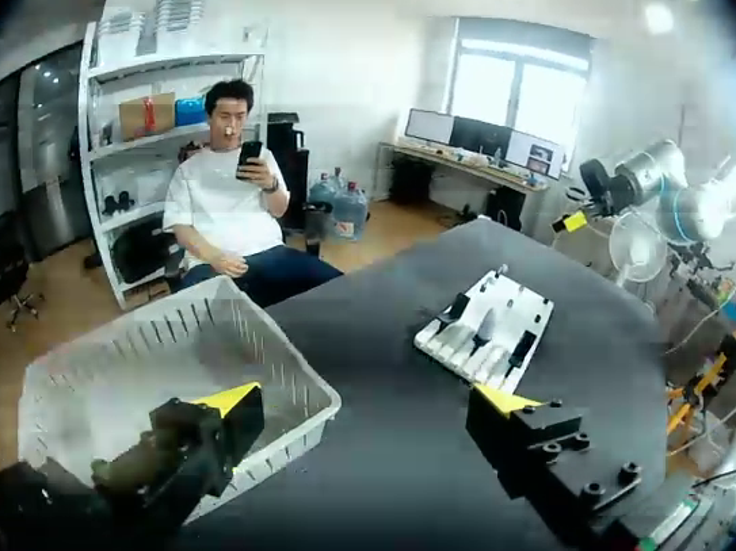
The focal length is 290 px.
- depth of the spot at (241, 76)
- Around 164.3 centimetres.
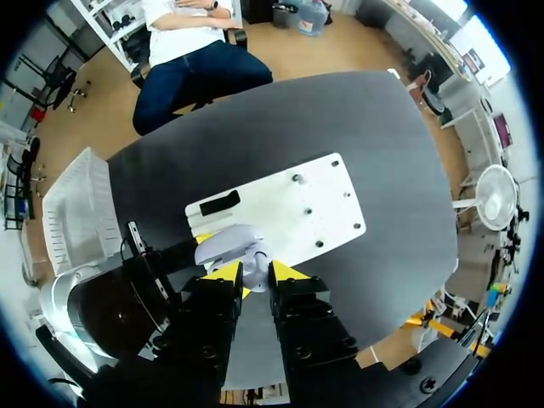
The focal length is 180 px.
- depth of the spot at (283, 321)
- Around 6.4 centimetres.
